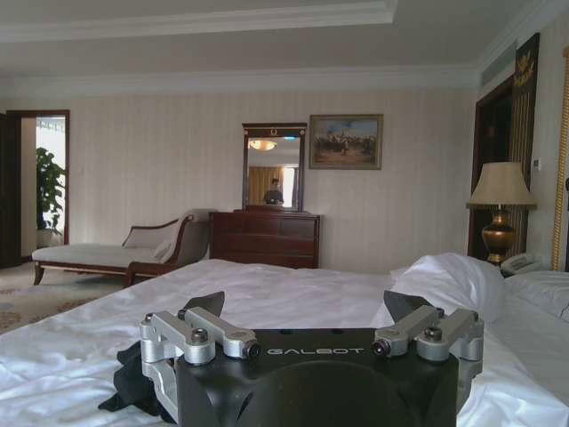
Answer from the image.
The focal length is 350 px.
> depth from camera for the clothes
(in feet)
approx. 2.2 ft
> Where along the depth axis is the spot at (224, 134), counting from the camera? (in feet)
approx. 13.3 ft
